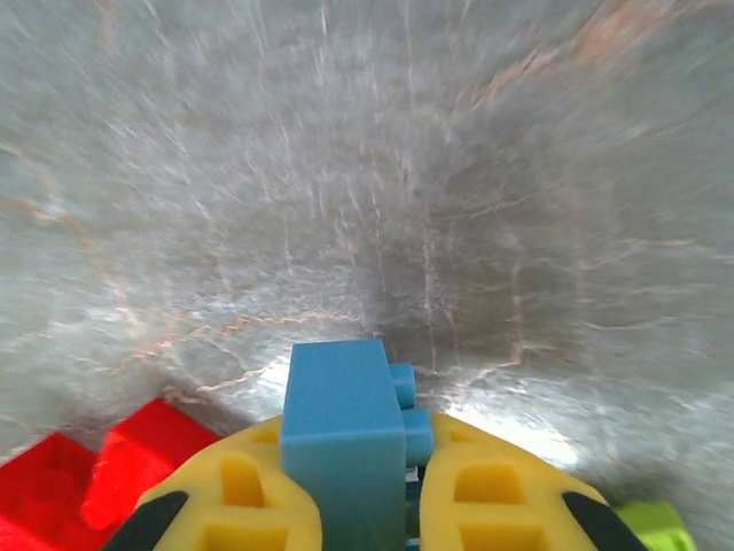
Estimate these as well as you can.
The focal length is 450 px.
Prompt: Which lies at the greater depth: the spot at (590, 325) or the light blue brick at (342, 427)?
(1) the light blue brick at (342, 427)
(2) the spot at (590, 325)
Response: 2

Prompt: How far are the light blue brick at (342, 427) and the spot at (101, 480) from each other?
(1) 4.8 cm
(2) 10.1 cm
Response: 2

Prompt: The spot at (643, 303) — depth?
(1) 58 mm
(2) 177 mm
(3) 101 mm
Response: 3

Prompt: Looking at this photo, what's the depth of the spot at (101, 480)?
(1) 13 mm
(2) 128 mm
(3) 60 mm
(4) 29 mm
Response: 2

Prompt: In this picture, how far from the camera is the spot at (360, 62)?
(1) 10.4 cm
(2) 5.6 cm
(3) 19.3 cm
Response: 1

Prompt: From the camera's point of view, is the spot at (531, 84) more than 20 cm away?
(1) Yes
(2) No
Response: 2

